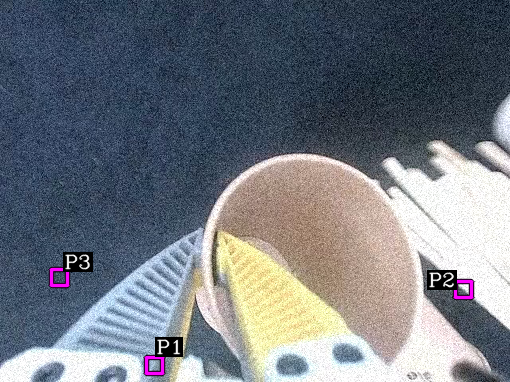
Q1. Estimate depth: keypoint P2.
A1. 25.1 centimeters.

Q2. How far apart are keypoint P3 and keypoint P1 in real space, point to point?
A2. 19.7 centimeters.

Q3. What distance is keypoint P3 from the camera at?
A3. 24.1 centimeters.

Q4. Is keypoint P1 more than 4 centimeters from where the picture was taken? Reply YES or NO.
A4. YES.

